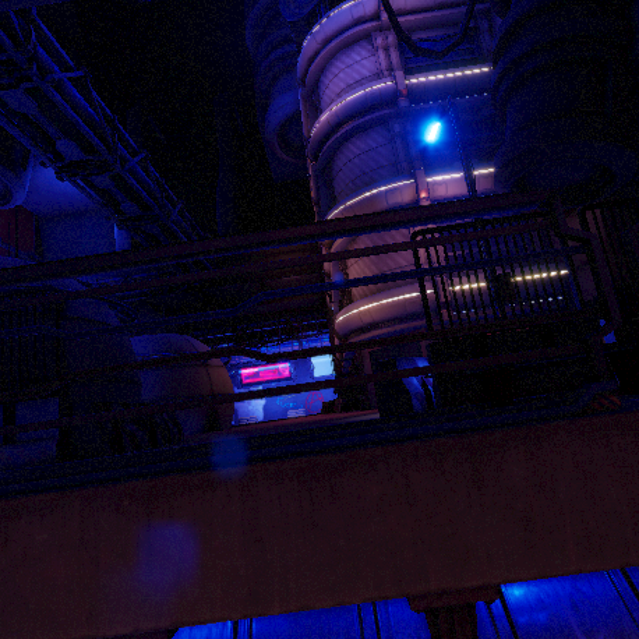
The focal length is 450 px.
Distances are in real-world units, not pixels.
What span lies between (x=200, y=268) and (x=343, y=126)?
619 inches

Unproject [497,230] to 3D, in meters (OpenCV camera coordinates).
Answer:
(1.01, -0.51, 2.55)

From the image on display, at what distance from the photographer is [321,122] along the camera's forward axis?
826 inches

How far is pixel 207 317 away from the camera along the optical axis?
2527 mm

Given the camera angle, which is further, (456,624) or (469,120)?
(469,120)

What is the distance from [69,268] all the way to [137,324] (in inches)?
20.3

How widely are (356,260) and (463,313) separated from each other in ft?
18.0

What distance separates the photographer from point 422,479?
2.12 metres

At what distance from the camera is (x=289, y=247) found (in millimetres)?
38155

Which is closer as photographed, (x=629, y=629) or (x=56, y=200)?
(x=629, y=629)

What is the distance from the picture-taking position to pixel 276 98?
31386 millimetres

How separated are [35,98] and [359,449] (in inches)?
675

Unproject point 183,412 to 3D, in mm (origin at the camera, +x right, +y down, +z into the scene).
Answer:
(-6176, 4197, 20185)

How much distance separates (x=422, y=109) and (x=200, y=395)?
53.3ft

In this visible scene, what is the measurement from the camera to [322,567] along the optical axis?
6.77ft

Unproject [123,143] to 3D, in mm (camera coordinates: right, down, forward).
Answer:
(-22582, -20308, 50986)

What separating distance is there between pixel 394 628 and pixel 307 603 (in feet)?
2.49

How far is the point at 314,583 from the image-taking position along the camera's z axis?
2.05 metres

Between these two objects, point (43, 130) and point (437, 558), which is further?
point (43, 130)

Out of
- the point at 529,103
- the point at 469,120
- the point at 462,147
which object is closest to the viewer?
the point at 462,147

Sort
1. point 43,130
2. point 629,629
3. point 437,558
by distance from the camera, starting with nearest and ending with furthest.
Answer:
point 437,558
point 629,629
point 43,130

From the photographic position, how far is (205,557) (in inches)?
82.2

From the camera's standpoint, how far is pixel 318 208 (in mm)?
27925
